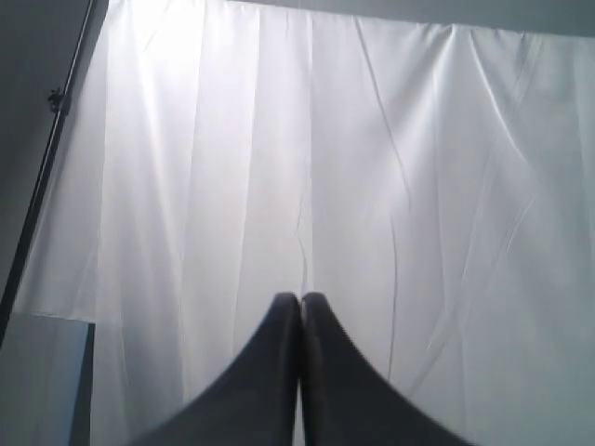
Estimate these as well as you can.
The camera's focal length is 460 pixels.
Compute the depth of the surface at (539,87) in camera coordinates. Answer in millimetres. 1003 mm.
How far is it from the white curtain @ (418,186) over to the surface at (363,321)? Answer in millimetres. 290 mm.
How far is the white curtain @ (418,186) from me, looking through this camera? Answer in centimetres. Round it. 90 cm.
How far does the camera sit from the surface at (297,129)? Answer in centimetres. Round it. 91 cm.
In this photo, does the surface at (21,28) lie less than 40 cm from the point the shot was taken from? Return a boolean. False
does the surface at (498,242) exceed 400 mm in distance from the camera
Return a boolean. True
